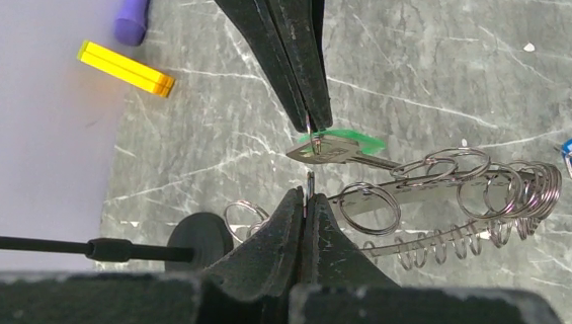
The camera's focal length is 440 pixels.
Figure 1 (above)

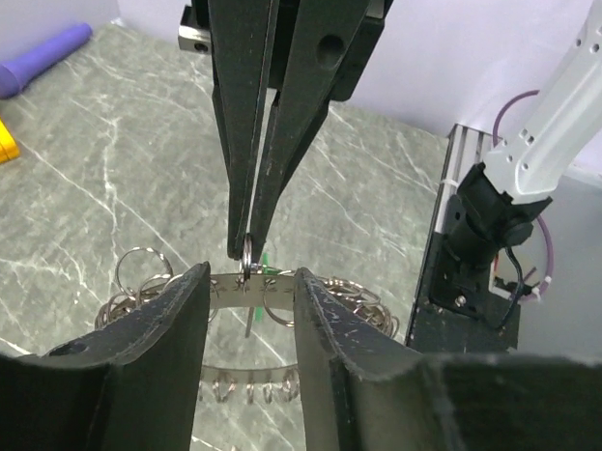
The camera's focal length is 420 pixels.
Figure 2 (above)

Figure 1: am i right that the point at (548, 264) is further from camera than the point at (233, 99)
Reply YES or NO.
NO
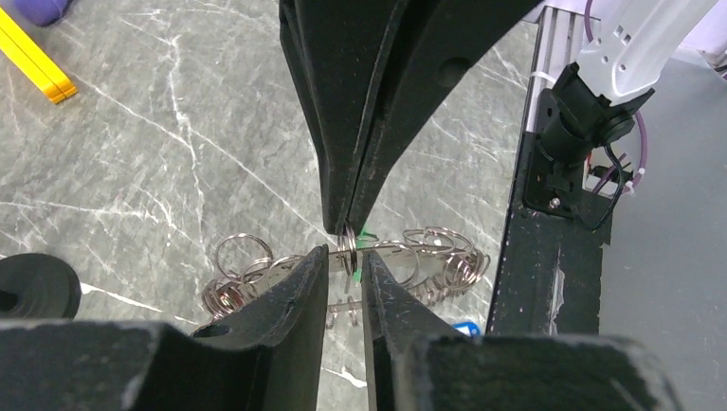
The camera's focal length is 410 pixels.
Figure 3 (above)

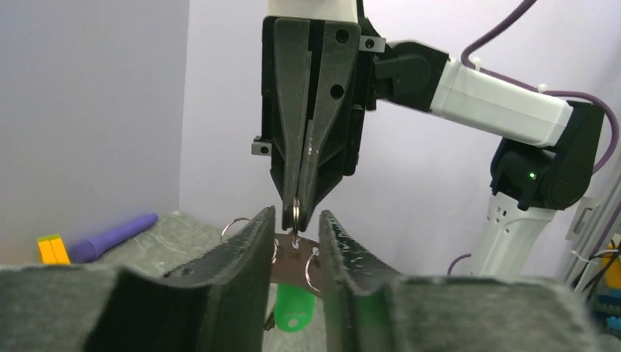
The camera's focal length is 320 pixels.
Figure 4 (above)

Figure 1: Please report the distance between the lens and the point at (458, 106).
41.4 cm
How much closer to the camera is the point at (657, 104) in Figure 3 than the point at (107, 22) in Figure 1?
15.6 cm
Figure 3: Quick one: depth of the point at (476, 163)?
53.4 cm
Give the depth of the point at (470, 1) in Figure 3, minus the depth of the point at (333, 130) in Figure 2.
-63.5 cm
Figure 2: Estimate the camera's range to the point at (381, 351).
7.8 cm
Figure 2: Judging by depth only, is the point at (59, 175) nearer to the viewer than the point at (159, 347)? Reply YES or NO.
NO
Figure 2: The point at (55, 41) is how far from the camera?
68.9 cm
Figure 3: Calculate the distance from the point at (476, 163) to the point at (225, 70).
36.7 cm
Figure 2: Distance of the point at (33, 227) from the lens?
49.8 cm
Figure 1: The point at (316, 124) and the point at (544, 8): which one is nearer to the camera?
the point at (316, 124)
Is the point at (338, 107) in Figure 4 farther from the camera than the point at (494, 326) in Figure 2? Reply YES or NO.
NO
